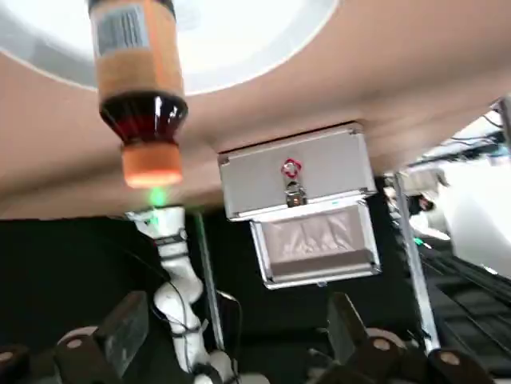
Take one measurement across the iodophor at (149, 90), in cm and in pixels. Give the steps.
Real size ≈ 4.2 cm
Edge pixels: (99, 96), (183, 87)
Size in the image = √((183 − 99)² + (96 − 87)²) = 84 px
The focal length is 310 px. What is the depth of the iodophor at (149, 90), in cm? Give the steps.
Depth = focal length × real size ÷ size in the image = 310 × 4.2 ÷ 84 = 15.5 cm
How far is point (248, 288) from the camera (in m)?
1.627
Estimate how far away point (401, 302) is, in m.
1.612
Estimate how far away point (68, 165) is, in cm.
44.8
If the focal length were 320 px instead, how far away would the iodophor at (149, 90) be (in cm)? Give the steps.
Depth = focal length × real size ÷ size in the image = 320 × 4.2 ÷ 84 = 16.0 cm
